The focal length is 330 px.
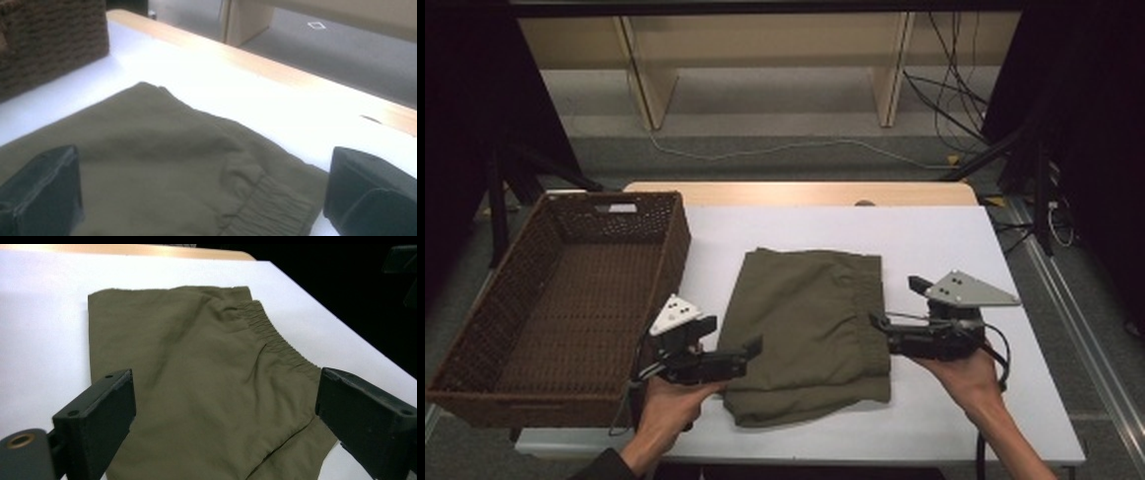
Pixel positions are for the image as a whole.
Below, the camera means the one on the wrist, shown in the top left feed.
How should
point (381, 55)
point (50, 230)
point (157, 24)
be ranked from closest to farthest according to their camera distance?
point (50, 230) < point (157, 24) < point (381, 55)

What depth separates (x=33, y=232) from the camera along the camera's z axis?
0.063 metres

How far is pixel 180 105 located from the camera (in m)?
0.353

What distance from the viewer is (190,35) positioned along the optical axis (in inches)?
24.59

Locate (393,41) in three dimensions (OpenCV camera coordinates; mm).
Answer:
(1237, -512, 2369)

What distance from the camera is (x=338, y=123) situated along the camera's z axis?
40.9cm

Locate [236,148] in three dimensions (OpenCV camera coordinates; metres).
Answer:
(0.026, 0.030, 0.315)

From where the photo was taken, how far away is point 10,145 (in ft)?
0.998

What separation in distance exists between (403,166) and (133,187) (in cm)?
27.8

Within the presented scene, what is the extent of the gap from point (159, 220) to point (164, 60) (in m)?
0.305

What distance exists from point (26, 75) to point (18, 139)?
0.388ft

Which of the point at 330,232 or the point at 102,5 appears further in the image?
the point at 102,5

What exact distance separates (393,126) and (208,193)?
291 millimetres

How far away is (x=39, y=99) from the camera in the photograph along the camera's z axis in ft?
1.296

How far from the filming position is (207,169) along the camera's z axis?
31.0cm

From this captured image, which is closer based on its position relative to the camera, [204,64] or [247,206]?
[247,206]

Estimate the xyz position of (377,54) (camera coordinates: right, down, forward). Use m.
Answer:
(1.047, -0.392, 2.184)

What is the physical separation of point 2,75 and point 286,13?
8.186ft

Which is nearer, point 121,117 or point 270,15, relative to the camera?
point 121,117

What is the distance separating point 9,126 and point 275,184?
297mm

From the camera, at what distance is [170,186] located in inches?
11.15

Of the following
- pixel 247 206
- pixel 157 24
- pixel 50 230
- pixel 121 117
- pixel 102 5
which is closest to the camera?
pixel 50 230

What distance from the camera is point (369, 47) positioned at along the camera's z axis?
7.402ft
